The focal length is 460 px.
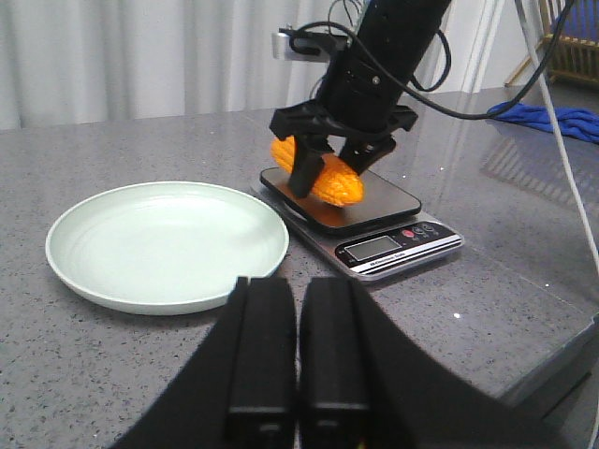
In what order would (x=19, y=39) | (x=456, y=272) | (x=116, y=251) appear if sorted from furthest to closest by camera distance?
1. (x=19, y=39)
2. (x=456, y=272)
3. (x=116, y=251)

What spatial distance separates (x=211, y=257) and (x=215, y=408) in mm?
346

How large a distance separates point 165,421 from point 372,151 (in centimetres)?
37.3

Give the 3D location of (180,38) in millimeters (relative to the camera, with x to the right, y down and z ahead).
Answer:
(-188, -258, 722)

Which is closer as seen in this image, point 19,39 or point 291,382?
point 291,382

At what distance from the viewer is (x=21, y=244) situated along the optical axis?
15.88 inches

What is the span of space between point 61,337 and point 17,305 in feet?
0.172

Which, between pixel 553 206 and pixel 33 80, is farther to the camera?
pixel 33 80

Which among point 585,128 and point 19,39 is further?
point 585,128

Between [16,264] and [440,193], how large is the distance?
1.540 feet

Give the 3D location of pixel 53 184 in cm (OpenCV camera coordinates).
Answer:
(-27.1, -2.1, 50.9)

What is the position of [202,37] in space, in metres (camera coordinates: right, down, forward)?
(-0.158, -0.269, 0.747)

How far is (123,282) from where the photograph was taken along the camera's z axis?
1.193 feet

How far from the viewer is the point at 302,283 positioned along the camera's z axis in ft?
1.285

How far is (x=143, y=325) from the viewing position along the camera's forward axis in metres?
0.331

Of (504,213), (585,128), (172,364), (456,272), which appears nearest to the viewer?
(172,364)

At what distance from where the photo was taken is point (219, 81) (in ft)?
2.572

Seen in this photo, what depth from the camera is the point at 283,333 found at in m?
0.091

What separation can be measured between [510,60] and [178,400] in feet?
4.503

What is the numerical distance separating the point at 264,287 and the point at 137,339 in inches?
9.71

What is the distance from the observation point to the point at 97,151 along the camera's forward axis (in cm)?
60.8

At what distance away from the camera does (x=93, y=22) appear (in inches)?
25.51

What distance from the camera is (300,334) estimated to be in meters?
0.105
